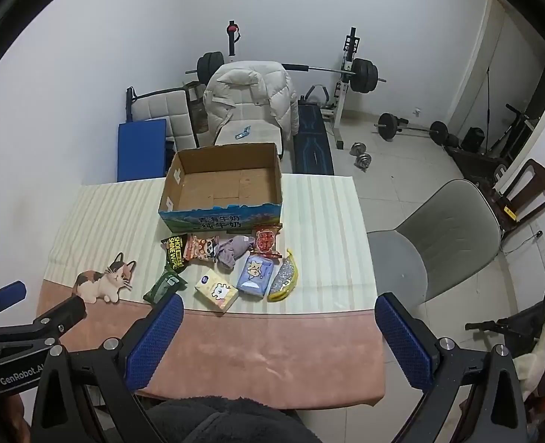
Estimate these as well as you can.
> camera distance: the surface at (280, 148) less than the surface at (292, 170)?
Yes.
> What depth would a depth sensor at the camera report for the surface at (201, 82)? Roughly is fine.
About 1.5 m.
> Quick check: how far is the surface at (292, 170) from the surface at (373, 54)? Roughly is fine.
Straight line: 1.4 m.
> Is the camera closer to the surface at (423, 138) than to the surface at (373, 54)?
No.
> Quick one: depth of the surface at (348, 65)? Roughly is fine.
It's roughly 1.5 m from the lens.
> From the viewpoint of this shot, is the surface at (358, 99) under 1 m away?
No.
